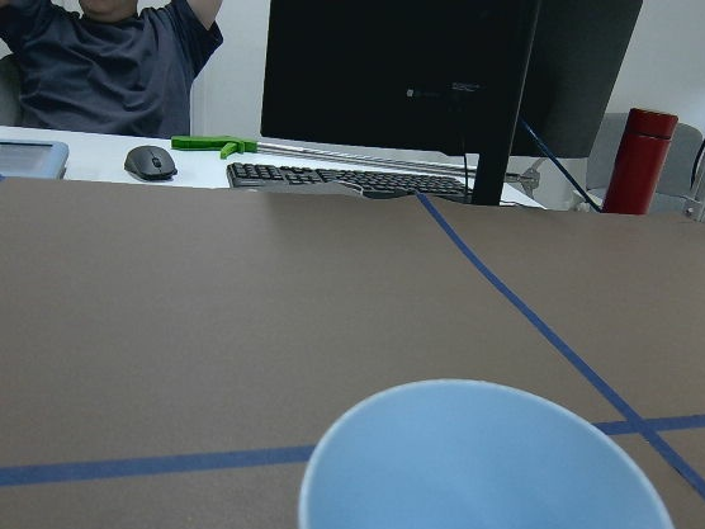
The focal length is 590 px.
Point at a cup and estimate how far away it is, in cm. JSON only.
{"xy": [488, 496], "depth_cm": 17.6}
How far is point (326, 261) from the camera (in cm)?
45.3
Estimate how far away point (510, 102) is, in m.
0.691
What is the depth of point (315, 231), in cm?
51.1
